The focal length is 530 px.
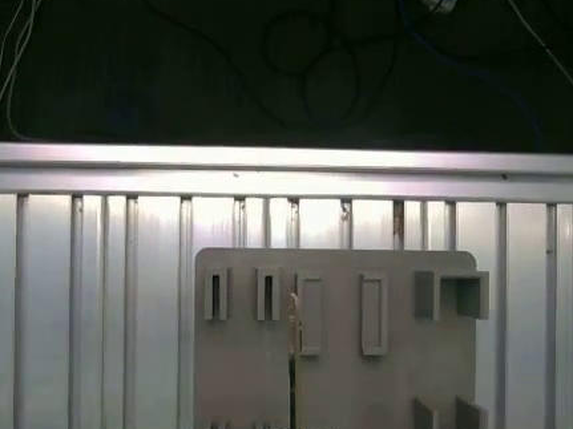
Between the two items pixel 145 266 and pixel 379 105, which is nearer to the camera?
pixel 145 266

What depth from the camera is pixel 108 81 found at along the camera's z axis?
1.223 metres

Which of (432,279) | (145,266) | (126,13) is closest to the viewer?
(432,279)

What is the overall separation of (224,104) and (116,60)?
269 millimetres

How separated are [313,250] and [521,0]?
1223 mm

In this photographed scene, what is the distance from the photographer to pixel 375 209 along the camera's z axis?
0.402 m

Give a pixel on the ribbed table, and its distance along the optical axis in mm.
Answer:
(41, 327), 371 mm

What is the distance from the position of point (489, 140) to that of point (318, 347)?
1070 millimetres

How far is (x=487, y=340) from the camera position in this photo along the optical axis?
0.399m

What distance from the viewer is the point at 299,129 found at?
1.254 meters

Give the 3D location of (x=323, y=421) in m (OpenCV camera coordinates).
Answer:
(0.027, 0.151, 0.375)

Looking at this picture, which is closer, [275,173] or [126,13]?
[275,173]

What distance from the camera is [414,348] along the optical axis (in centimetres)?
38.5

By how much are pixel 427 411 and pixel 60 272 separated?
278 mm

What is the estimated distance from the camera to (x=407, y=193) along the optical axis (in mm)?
405

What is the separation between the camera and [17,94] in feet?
3.941

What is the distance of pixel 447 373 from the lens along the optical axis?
0.386m

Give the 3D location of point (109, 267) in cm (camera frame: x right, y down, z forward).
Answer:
(-13.0, 3.9, 38.1)
